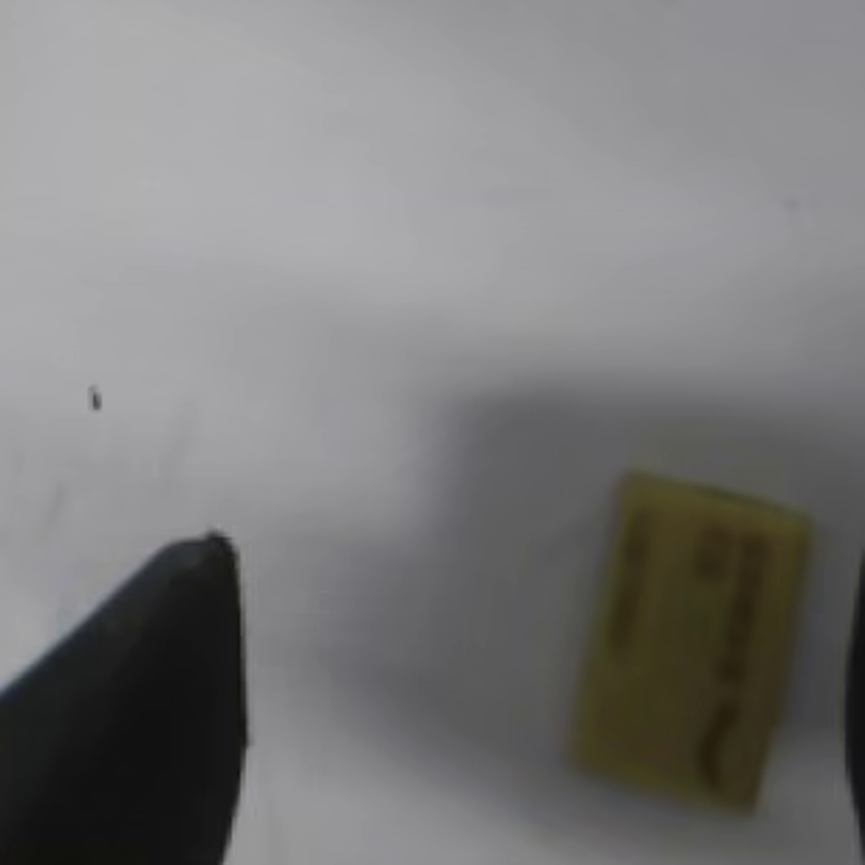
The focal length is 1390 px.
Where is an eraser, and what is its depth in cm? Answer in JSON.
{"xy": [693, 640], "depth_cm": 15.5}
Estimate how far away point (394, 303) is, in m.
0.168
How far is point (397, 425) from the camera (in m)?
0.168
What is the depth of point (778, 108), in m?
0.164
